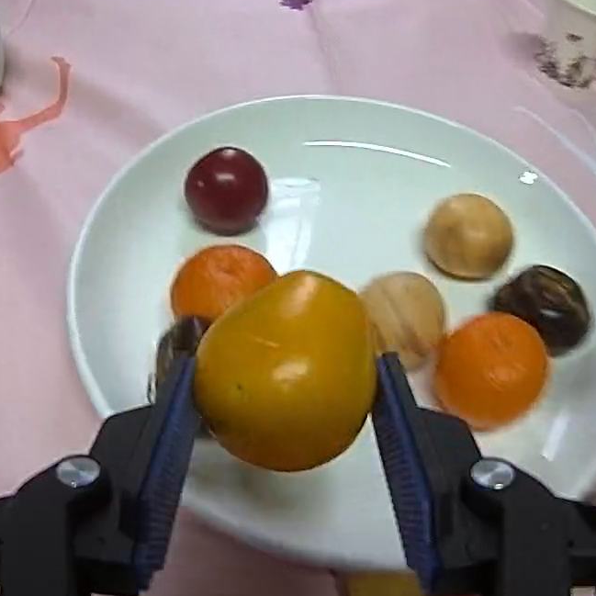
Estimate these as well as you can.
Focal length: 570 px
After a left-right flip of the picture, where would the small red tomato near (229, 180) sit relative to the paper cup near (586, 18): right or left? right
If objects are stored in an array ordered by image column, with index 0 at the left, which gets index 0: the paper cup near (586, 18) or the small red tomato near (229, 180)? the small red tomato
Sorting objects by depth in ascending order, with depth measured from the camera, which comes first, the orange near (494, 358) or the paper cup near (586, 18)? the orange
